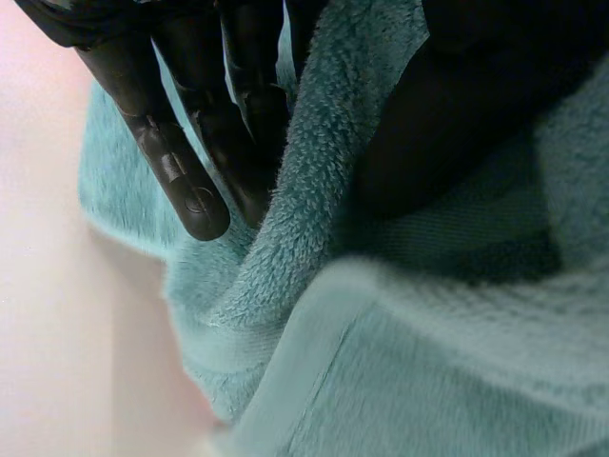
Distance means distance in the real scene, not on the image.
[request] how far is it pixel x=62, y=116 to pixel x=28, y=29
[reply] 186 mm
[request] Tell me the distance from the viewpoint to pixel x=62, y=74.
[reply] 382 mm
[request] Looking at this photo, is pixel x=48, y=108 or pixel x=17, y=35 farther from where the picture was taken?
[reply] pixel x=17, y=35
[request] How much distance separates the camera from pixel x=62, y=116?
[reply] 324 mm
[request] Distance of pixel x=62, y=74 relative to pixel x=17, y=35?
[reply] 67 mm
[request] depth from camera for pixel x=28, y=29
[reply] 417 mm
